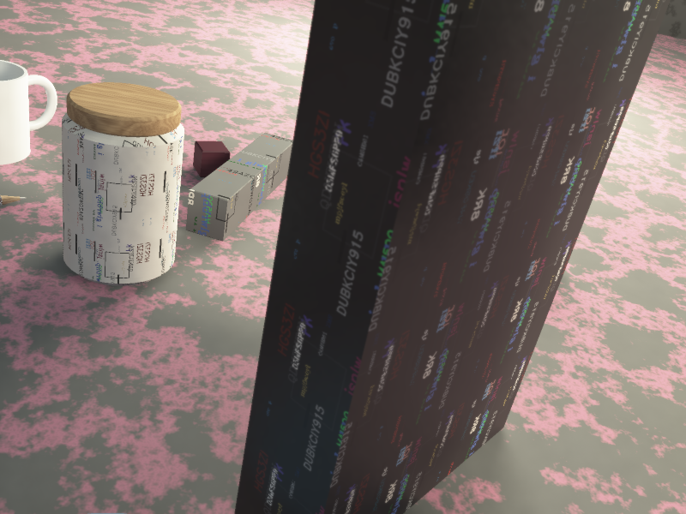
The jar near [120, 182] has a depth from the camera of fifty-one centimetres.
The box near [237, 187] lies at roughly sixty-six centimetres from the camera.
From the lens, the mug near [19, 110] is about seventy centimetres away.
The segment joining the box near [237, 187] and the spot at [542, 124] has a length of forty centimetres.
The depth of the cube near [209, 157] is seventy-six centimetres.
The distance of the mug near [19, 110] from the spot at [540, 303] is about fifty-five centimetres.
